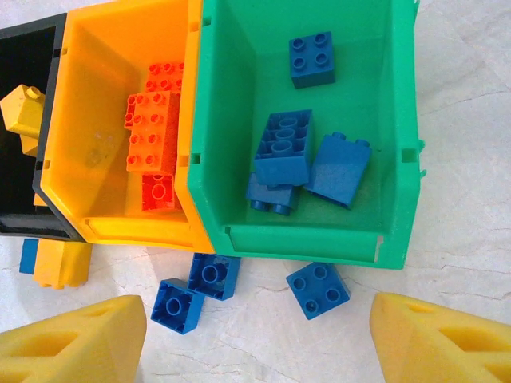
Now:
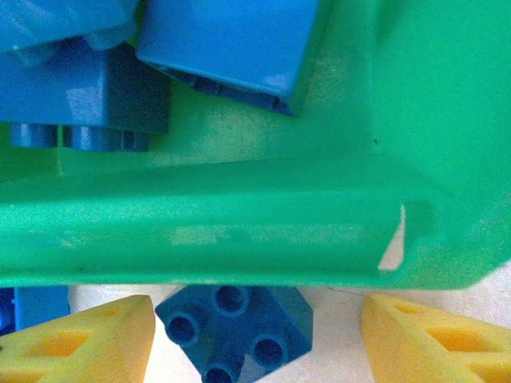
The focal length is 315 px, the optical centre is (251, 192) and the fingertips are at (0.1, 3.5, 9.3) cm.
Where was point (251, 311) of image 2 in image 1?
[327, 278]
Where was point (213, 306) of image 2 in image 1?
[313, 275]
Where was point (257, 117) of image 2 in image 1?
[334, 208]
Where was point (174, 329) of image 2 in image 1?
[295, 283]
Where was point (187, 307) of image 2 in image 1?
[301, 275]
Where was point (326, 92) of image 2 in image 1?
[362, 203]
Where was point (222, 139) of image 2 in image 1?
[319, 215]
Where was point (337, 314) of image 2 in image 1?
[362, 295]
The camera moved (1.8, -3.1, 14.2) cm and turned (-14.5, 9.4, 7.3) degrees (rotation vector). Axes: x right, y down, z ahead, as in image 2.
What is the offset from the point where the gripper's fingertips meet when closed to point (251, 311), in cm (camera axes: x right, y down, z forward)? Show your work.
Match in image 1: (327, 278)
Lens distortion: small
With the camera's turn undone = (327, 278) rotated by (14.5, -9.4, -7.3) degrees = (277, 189)
Disparity in y = 189 - 311 = -122 px
Pixels from centre = 189 - 192 = -3 px
Depth = (focal length * move down - pixels from centre * move ahead) / disparity = (315 * (-3.1) - (-3) * 14.2) / (-122) = (-976.5 - (-42.6)) / (-122) = -933.9 / (-122) = 7.7 cm
Right of the camera = (x - centre x) * depth / focal length = (251 - 251) * 7.7 / 315 = 0.0 cm
Down from the camera = (y - centre y) * depth / focal length = (311 - 192) * 7.7 / 315 = 2.9 cm
Offset = (right, down, depth) - fingertips = (0.0, 2.9, 7.7) - (0.1, 3.5, 9.3) = (-0.1, -0.6, -1.6) cm
Between the fingers? maybe
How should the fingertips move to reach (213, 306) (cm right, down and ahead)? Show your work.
Match in image 1: (313, 275)
Lens distortion: small
With the camera's turn undone = (313, 275) rotated by (14.5, -9.4, -7.3) degrees = (264, 188)
Disparity in y = 188 - 306 = -118 px
Pixels from centre = 188 - 192 = -4 px
Depth = (focal length * move down - pixels from centre * move ahead) / disparity = (315 * (-3.1) - (-4) * 14.2) / (-118) = (-976.5 - (-56.8)) / (-118) = -919.7 / (-118) = 7.8 cm
Right of the camera = (x - centre x) * depth / focal length = (213 - 251) * 7.8 / 315 = -0.9 cm
Down from the camera = (y - centre y) * depth / focal length = (306 - 192) * 7.8 / 315 = 2.8 cm
Offset = (right, down, depth) - fingertips = (-0.9, 2.8, 7.8) - (0.1, 3.5, 9.3) = (-1.0, -0.7, -1.5) cm
Between the fingers? maybe
